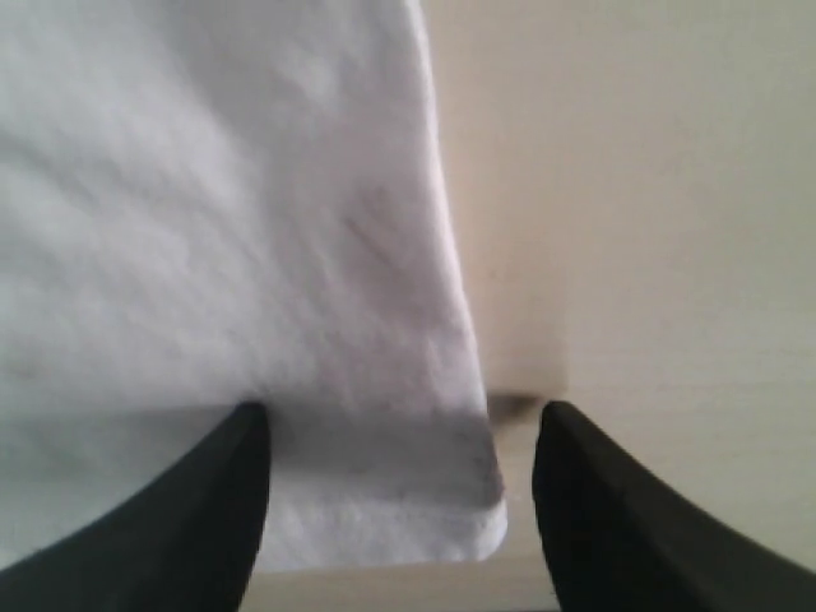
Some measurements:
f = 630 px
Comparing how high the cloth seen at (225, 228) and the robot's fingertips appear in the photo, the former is higher.
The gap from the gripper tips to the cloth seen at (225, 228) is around 5.2cm.
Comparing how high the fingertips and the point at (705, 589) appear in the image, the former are higher.
